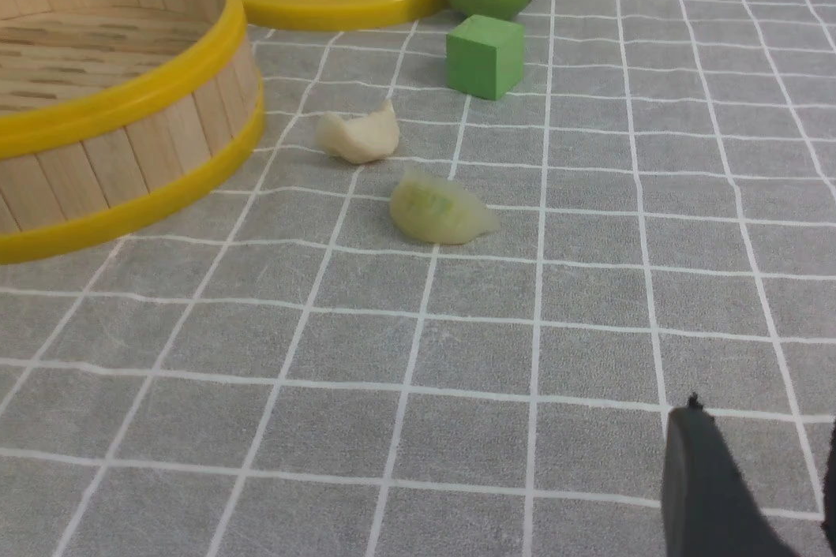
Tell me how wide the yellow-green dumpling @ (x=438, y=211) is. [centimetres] Side to side, the width of the yellow-green dumpling @ (x=438, y=211) is about 3.2 cm.
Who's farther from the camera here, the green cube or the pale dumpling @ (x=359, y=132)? Checking the green cube against the pale dumpling @ (x=359, y=132), the farther from the camera turns out to be the green cube.
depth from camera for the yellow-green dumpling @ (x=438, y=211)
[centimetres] The distance from the camera to the yellow-green dumpling @ (x=438, y=211) is 33.2 cm.
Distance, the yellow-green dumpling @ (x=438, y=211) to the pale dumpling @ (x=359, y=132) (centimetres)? The yellow-green dumpling @ (x=438, y=211) and the pale dumpling @ (x=359, y=132) are 7.4 cm apart.
